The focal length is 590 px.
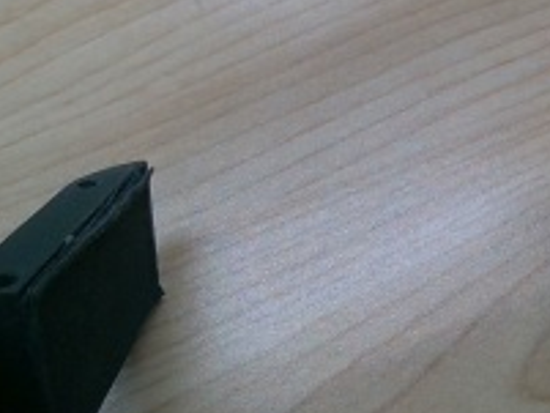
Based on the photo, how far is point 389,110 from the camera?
0.376 ft

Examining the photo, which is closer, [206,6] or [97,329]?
[97,329]

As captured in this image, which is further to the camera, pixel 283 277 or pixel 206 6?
pixel 206 6

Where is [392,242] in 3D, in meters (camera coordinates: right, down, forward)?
(0.021, 0.006, 0.104)

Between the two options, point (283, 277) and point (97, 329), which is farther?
point (283, 277)

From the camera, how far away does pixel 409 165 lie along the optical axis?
0.359ft

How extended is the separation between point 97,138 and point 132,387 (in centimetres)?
4.8

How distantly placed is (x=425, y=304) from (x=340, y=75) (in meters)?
0.05

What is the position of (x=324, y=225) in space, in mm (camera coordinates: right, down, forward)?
(9, 3, 106)

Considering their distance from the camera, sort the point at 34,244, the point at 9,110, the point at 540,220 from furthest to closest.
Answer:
the point at 9,110 > the point at 540,220 > the point at 34,244

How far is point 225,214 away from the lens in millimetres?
109

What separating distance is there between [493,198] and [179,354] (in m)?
0.06

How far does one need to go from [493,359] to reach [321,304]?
0.096 ft

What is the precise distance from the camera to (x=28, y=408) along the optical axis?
0.07 meters

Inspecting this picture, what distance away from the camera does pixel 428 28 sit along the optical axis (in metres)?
0.12

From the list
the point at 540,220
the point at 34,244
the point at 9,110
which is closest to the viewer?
the point at 34,244

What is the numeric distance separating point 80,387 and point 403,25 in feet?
0.30

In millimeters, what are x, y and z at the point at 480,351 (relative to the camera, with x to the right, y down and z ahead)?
(33, 23, 95)

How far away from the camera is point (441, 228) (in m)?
0.10

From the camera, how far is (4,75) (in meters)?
0.13

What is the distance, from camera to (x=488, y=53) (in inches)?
4.66

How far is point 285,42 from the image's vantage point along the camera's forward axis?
0.407ft

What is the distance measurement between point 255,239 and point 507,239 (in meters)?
0.04
